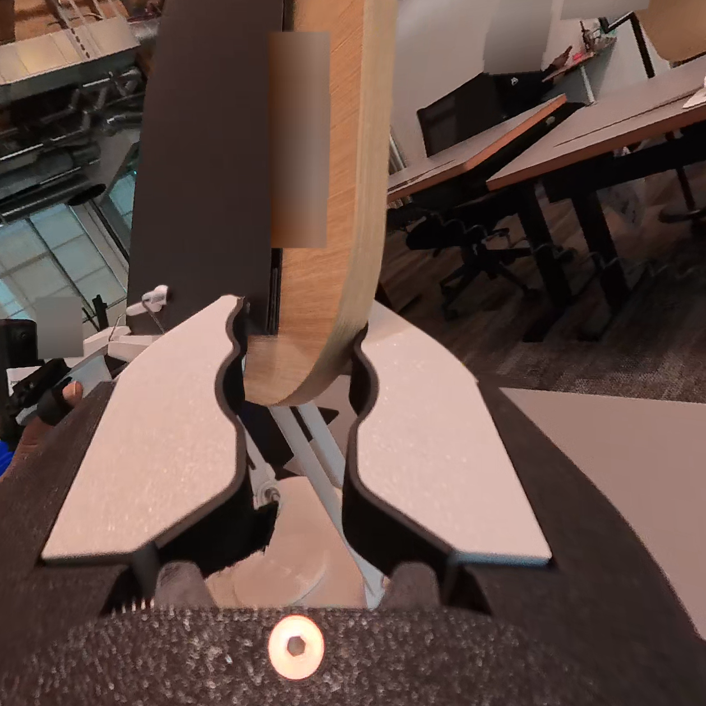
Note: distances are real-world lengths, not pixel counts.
Please estimate how far the point at column 18, row 19 lies from the point at column 64, row 410.
=> ~488.3 cm.
Can you tell how far the point at column 64, row 410 is from the camera?
=> ~35.3 cm.
The point at column 194, row 311 or the point at column 19, row 553: which one is nearer the camera?
=> The point at column 19, row 553.
